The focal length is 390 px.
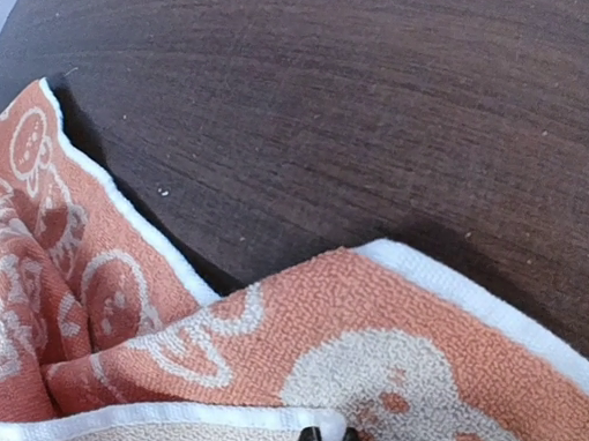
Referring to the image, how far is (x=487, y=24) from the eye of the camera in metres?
0.09

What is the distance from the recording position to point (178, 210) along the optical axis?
138 millimetres

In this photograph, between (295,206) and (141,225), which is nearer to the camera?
(295,206)

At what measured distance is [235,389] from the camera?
0.319ft

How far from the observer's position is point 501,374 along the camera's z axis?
7.2cm

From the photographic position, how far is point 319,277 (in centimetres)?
9.0

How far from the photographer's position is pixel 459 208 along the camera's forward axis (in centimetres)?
9.0

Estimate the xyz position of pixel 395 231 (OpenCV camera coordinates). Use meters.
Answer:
(0.026, 0.003, 0.098)

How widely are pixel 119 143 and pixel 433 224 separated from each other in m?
0.14

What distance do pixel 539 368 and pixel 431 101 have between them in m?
0.07

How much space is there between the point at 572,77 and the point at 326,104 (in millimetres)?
72

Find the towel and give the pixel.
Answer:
(411, 363)

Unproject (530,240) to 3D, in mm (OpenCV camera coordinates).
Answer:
(55, 4, 80)

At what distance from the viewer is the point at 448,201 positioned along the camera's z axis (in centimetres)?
9.2

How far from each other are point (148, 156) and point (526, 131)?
136 millimetres

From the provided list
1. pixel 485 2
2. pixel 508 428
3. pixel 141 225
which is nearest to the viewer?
pixel 508 428

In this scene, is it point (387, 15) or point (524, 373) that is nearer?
point (524, 373)

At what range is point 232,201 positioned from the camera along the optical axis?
12.6 centimetres
